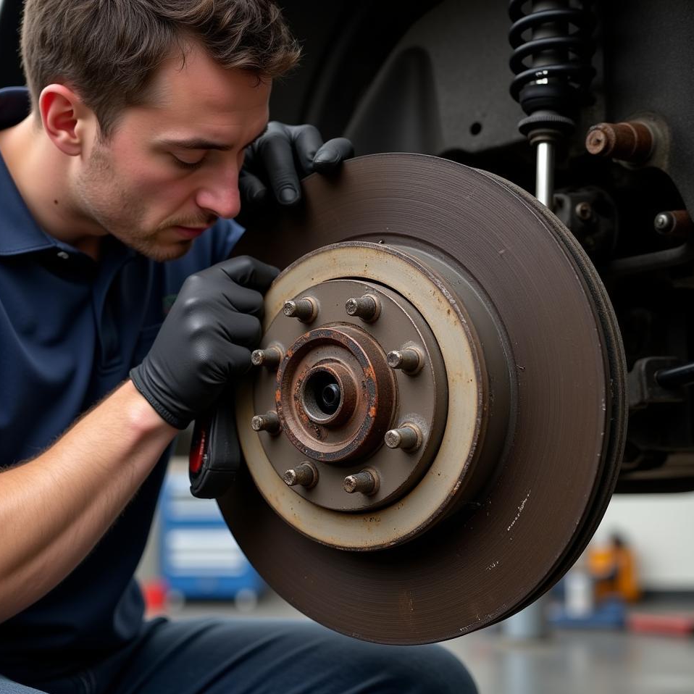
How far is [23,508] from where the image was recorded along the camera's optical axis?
903 millimetres

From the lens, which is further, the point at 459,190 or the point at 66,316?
the point at 66,316

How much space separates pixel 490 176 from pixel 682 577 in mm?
4717

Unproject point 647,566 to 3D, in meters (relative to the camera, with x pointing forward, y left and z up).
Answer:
(5.12, -1.65, -1.21)

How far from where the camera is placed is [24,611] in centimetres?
110

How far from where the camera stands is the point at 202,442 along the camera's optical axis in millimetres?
1016

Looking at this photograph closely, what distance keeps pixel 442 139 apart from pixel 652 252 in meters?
0.30

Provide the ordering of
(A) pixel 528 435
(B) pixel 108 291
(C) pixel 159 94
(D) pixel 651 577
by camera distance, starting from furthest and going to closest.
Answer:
(D) pixel 651 577, (B) pixel 108 291, (C) pixel 159 94, (A) pixel 528 435

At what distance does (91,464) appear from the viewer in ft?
3.05

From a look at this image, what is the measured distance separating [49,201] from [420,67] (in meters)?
0.53

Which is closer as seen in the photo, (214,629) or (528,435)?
(528,435)

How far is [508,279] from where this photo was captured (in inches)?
34.1

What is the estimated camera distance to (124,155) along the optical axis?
103cm

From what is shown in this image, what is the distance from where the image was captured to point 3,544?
89cm

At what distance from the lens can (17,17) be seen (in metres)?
1.35

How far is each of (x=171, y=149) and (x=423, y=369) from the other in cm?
39

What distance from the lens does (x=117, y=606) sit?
48.2 inches

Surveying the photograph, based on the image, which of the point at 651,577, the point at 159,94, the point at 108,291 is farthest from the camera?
the point at 651,577

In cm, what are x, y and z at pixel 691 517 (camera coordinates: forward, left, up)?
(509, -189, -94)

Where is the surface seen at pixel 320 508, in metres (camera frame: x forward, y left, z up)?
(0.92, 0.03, -0.16)

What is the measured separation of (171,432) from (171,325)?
11cm

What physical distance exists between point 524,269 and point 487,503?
0.72ft
